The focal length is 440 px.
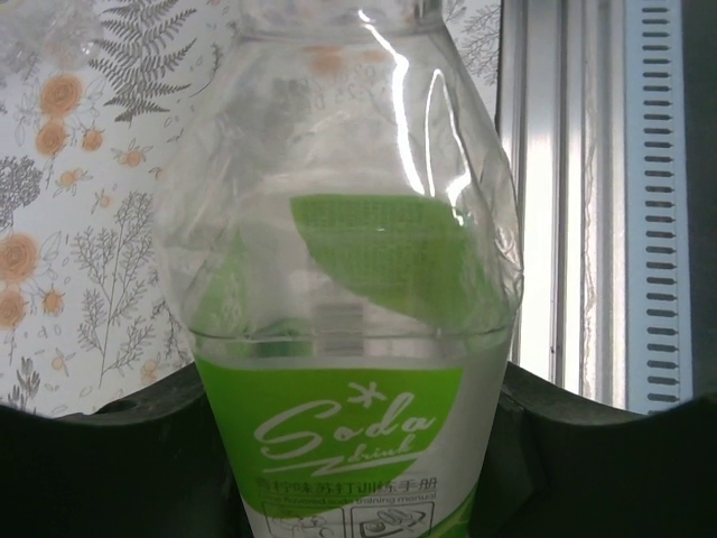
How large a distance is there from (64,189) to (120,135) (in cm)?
6.6

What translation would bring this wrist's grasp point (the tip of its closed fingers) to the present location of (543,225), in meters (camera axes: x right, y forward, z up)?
(0.135, 0.164, 0.050)

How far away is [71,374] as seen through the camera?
0.34 m

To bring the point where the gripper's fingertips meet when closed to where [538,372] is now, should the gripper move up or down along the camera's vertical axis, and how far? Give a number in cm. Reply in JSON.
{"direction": "down", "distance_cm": 5.1}

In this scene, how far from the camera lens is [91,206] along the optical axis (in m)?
0.36

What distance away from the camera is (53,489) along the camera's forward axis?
0.05 m

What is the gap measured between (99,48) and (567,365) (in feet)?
1.52

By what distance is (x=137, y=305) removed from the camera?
1.113ft

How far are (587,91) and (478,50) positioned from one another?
0.09 m

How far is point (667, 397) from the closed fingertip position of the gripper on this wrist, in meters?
0.25

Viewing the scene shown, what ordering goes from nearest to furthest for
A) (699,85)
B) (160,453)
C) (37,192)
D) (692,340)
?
(160,453) → (692,340) → (699,85) → (37,192)

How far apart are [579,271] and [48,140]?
1.450ft

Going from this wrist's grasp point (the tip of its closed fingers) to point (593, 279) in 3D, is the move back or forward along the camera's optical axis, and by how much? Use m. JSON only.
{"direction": "forward", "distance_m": 0.154}

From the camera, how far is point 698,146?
1.018 feet

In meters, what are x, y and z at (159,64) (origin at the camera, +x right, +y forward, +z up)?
(-0.168, 0.375, 0.177)

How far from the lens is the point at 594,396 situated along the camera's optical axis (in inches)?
11.39

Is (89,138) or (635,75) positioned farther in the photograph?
(89,138)

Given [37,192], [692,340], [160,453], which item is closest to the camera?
[160,453]

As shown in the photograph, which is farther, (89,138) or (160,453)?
(89,138)

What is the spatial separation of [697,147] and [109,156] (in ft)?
1.49

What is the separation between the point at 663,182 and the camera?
1.013 feet

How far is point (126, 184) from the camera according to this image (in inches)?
14.13

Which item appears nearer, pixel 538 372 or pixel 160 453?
pixel 160 453

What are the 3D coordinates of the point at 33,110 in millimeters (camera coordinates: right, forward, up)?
(-283, 383, 141)

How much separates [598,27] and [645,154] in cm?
10.8

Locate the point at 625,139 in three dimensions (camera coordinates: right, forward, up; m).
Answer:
(0.198, 0.317, 0.095)

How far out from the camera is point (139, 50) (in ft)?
1.25
